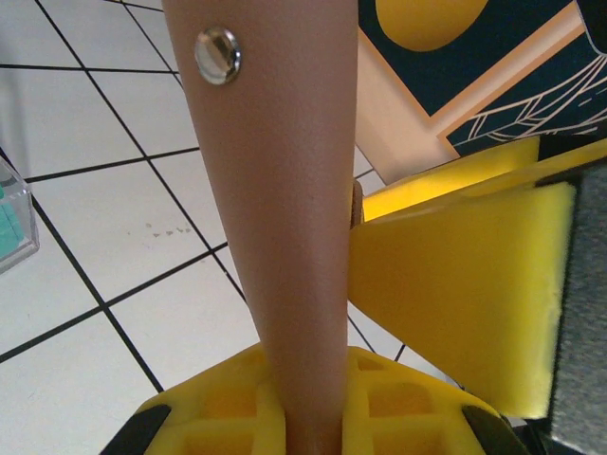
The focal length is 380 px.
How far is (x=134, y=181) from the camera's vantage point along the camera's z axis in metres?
0.30

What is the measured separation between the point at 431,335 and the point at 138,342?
0.23 m

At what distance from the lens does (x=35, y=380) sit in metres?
0.20

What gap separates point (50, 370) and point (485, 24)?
658 mm

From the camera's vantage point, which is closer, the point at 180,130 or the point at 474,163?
the point at 474,163

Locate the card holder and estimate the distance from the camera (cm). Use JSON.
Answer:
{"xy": [284, 191], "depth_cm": 5.0}

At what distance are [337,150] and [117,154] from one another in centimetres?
30.5

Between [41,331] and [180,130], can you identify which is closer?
[41,331]

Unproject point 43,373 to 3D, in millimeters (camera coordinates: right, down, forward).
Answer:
(-140, 78, 201)

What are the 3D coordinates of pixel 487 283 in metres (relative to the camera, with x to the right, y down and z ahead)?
(0.027, 0.008, 0.055)

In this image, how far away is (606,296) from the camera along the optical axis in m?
0.05

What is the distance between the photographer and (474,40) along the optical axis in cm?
56.2

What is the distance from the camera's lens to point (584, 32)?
0.50m

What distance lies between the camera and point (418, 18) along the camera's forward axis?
0.59m

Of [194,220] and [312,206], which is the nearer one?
[312,206]

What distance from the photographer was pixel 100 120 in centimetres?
31.3

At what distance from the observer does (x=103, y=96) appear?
331mm
